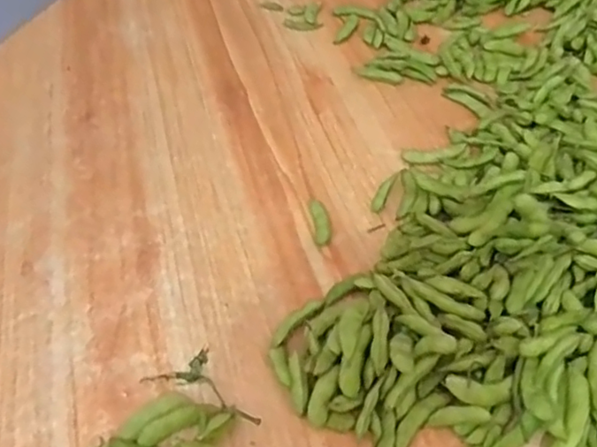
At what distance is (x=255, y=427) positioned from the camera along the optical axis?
387 millimetres

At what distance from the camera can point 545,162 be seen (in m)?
0.477

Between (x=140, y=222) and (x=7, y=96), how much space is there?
25.8 centimetres

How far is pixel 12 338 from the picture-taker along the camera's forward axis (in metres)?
0.440

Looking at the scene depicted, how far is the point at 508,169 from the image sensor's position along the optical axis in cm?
48.2

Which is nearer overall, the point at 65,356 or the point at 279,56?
the point at 65,356

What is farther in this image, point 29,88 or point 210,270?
point 29,88

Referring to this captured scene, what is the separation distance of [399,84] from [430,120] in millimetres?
70

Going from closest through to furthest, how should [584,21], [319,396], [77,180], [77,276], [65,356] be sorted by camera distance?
1. [319,396]
2. [65,356]
3. [77,276]
4. [77,180]
5. [584,21]

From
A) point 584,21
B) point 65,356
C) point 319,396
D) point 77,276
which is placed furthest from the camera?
point 584,21

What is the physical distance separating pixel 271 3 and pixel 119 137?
0.932ft

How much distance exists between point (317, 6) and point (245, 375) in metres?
0.488

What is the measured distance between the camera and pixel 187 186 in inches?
21.30

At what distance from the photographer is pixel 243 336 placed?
433 millimetres

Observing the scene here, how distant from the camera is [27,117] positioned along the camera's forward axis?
2.038 feet

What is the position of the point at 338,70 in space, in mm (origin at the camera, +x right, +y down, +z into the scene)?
(43, -167, 650)

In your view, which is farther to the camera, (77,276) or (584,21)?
(584,21)

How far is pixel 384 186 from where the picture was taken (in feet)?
1.692

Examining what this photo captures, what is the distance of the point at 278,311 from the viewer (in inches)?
17.56

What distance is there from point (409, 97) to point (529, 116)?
0.122 meters

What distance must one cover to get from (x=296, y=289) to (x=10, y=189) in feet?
0.937

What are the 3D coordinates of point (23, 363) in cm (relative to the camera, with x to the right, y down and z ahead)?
(-19.2, 9.8, 42.6)

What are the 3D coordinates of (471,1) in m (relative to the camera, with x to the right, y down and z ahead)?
(0.204, -0.262, 0.698)
